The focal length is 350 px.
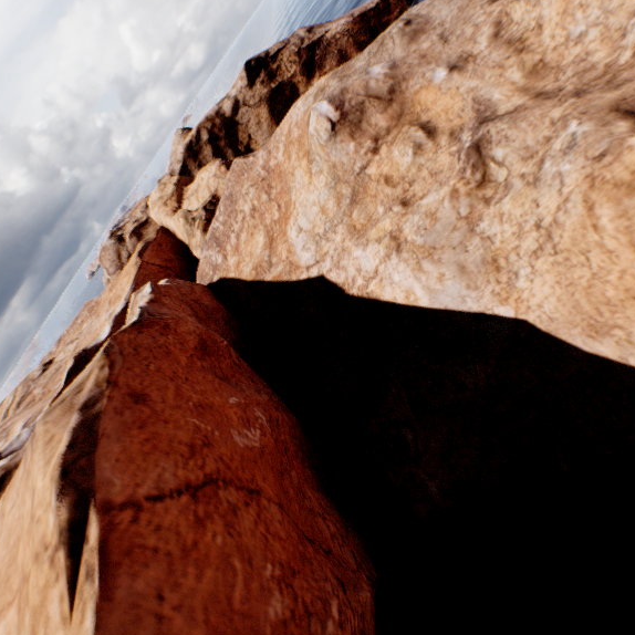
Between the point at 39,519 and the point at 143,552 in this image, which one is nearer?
the point at 143,552

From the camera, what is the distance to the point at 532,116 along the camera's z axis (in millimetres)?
10659

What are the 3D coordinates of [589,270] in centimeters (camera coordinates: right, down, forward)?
(650, -114, 837)

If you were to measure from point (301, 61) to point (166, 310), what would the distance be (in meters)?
41.1

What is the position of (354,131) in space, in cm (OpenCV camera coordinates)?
(166, -841, 1576)

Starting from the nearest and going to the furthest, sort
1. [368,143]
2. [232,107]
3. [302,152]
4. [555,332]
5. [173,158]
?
[555,332] → [368,143] → [302,152] → [232,107] → [173,158]

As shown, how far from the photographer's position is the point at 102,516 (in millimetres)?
4844

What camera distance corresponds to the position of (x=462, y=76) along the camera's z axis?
13431 millimetres

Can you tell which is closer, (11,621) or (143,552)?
(143,552)

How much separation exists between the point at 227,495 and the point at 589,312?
29.7 ft

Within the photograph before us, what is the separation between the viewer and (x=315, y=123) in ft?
53.2

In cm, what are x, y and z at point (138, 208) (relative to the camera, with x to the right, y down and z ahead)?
(-3278, -2008, 6502)

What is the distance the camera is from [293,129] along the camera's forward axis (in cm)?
1989

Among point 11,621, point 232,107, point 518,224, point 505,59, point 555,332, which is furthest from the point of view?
point 232,107

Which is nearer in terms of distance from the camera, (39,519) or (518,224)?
(39,519)

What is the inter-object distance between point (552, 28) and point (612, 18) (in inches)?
74.6

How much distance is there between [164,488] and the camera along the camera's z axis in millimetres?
5647

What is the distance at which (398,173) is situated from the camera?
14693 mm

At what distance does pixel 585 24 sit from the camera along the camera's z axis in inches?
417

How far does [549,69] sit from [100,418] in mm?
16150

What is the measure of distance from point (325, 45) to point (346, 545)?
161ft

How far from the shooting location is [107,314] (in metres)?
32.4

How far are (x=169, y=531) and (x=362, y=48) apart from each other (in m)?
49.4
